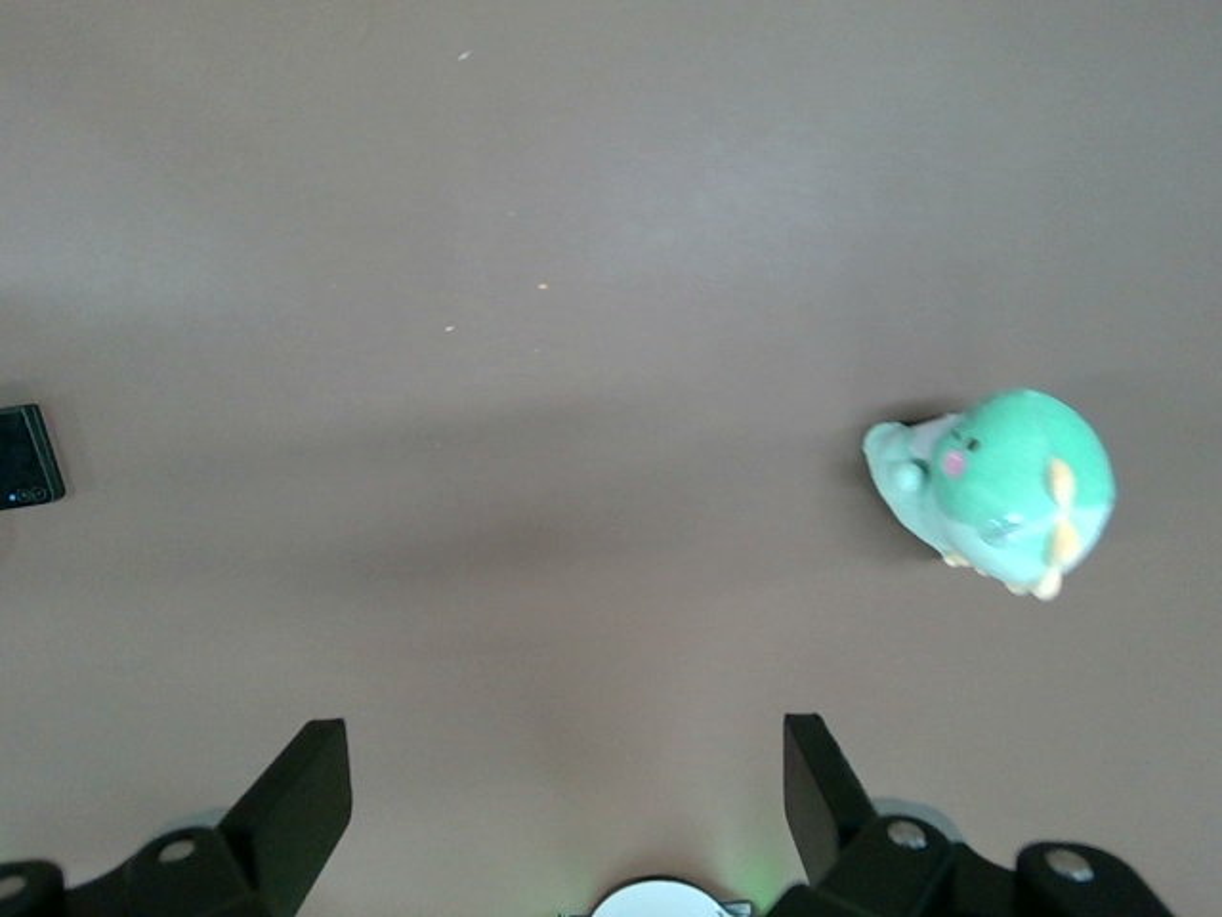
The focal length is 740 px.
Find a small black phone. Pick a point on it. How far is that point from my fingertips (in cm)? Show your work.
Where the fingertips would meet: pixel (567, 730), depth ≈ 16.4 cm
Small black phone: pixel (31, 482), depth ≈ 61.6 cm
Forward = object depth − fingertip depth = 61.6 − 16.4 = 45.2 cm
Right of the fingertips ≈ -48.1 cm
Down from the fingertips ≈ -4.2 cm
Total distance = √(forward² + right² + down²) = √(45.2² + (-48.1)² + (-4.2)²) = 66.1 cm
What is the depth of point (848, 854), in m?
0.104
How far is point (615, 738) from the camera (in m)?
0.675
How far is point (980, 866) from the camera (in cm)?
10.5
